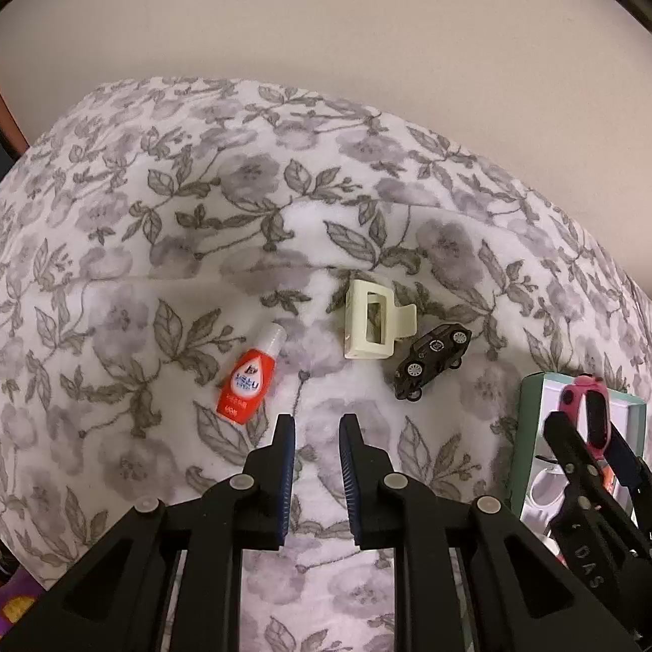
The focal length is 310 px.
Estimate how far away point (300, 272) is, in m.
0.228
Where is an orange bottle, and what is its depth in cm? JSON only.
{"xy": [246, 385], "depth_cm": 19.5}
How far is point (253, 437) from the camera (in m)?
0.206
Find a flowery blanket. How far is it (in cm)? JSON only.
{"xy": [179, 213], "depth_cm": 24.8}
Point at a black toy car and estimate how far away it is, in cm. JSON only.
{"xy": [441, 349], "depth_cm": 19.8}
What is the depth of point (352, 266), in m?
0.240
